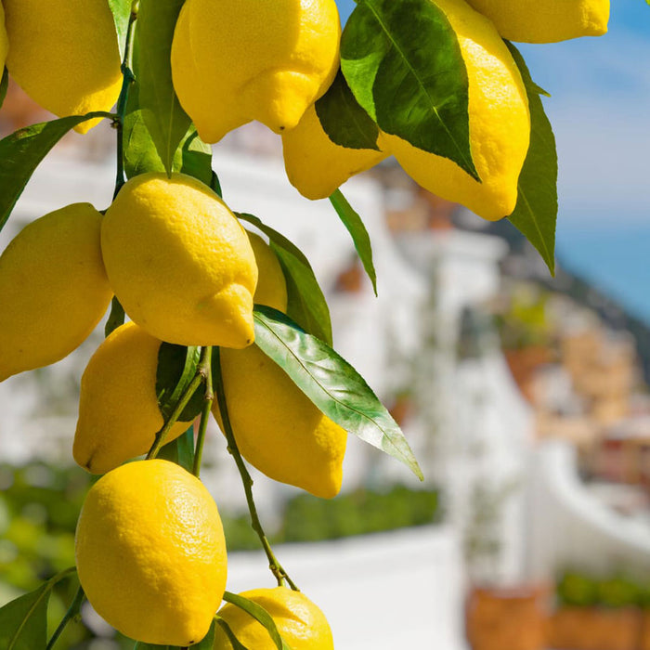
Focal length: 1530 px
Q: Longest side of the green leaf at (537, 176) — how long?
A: 10.9 cm or so.
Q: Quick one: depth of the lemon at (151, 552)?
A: Looks like 66.1 cm.
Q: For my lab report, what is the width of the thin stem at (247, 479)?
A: Around 0.4 cm across.
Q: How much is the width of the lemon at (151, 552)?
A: That'd be about 6.4 cm.
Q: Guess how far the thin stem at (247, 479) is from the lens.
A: About 74.8 cm.
